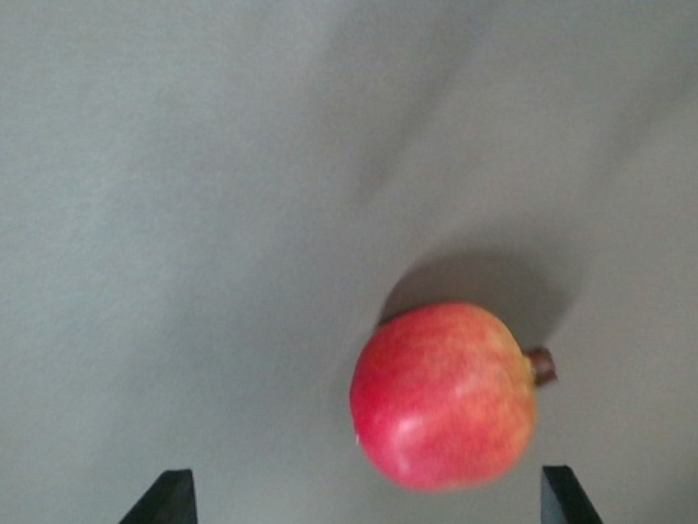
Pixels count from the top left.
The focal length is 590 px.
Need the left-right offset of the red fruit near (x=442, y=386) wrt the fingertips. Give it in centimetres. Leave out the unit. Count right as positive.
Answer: 2.4
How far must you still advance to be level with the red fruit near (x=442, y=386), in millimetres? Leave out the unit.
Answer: 51
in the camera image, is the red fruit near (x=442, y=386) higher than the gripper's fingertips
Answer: yes
